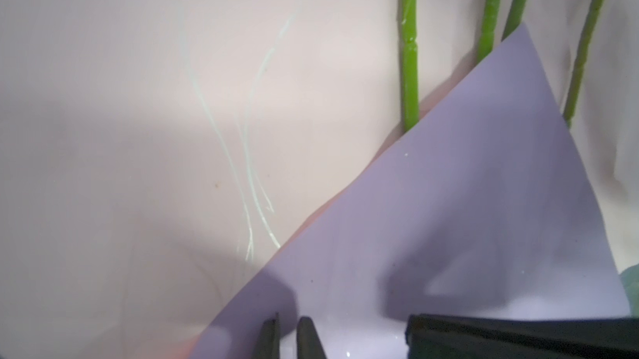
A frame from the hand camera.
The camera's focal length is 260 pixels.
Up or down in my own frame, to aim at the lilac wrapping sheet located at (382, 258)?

up

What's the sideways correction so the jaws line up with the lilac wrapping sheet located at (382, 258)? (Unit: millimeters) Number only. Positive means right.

43

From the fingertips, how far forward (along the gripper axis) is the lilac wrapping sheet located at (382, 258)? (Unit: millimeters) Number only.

24

